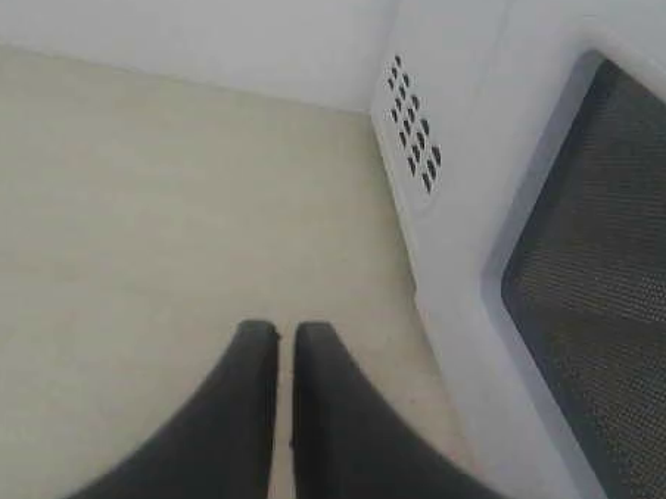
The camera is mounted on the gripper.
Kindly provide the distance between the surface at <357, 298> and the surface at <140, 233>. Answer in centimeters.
14.2 cm

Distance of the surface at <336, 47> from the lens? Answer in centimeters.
I'd estimate 62.4 cm.

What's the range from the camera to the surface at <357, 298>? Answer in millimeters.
453 mm or so.

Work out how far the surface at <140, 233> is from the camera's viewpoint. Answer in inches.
The camera is 17.8 in from the surface at <140, 233>.

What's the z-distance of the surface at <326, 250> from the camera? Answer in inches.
I'd estimate 19.1 in.

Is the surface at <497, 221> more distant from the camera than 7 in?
Yes.

